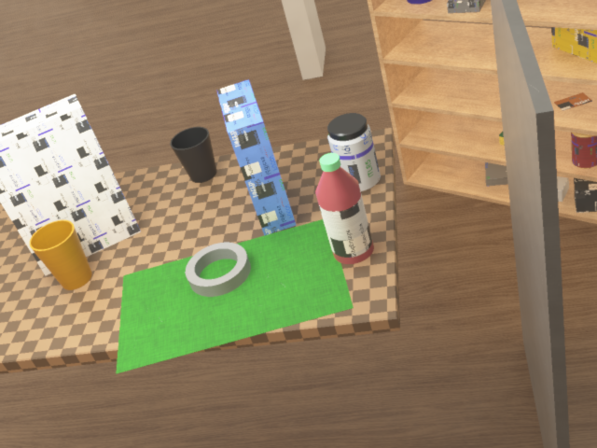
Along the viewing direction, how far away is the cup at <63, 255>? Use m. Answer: 1.32 meters.
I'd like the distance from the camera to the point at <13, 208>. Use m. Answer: 1.33 meters.
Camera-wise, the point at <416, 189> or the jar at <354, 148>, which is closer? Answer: The jar at <354, 148>.
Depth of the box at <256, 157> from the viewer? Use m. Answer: 1.26 meters.
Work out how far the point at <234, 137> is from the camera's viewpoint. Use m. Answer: 1.23 meters.
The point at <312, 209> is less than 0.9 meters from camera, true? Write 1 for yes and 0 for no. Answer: 0
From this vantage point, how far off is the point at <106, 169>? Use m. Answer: 1.37 meters.
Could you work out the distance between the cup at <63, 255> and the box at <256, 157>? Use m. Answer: 0.37 meters.
